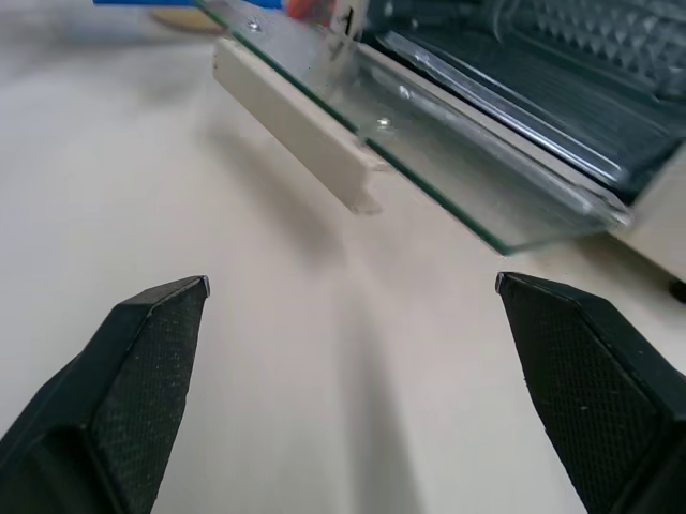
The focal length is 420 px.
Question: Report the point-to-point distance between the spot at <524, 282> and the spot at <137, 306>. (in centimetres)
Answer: 7.8 centimetres.

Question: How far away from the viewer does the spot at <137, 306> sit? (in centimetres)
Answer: 7.5 centimetres.

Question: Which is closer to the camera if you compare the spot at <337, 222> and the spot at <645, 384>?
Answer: The spot at <645, 384>.

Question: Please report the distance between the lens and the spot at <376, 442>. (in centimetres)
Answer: 13.7 centimetres.

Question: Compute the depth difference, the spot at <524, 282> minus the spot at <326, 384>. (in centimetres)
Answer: -5.7 centimetres.

